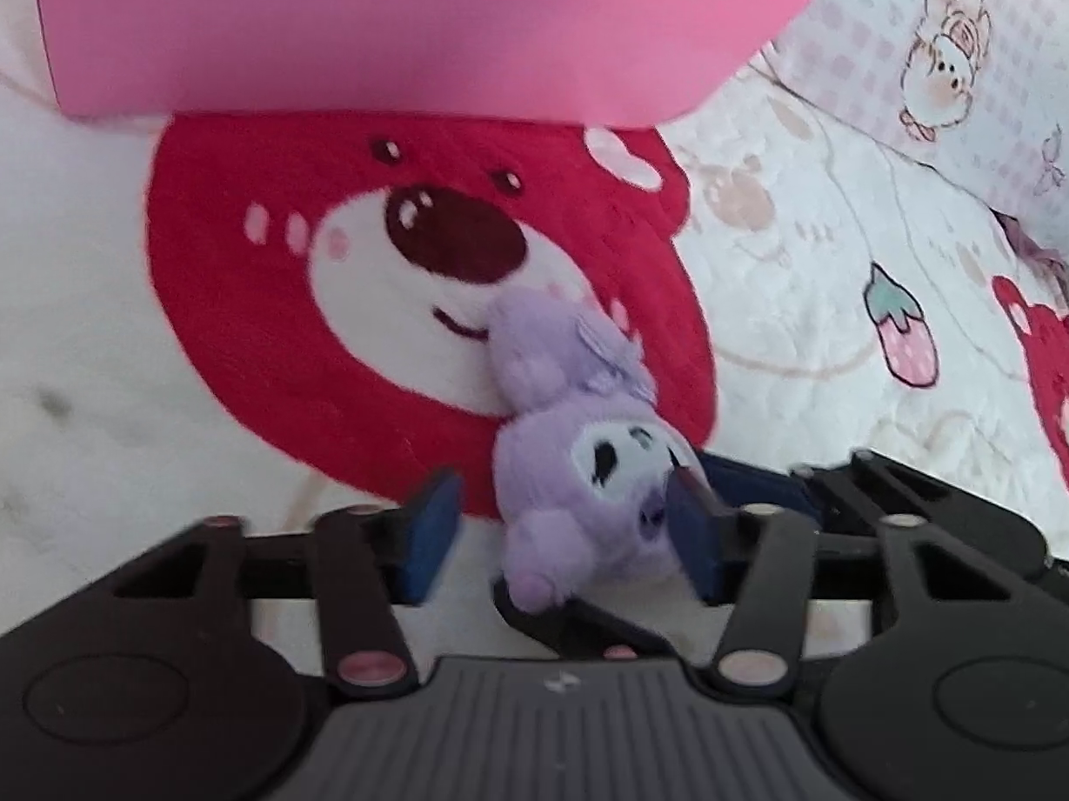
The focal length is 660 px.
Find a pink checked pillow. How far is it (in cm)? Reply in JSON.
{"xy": [984, 22], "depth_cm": 39.4}
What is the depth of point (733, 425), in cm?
26.1
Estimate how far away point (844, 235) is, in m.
0.358
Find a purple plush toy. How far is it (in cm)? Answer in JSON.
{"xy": [587, 457], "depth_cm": 17.3}
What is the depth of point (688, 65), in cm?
26.2
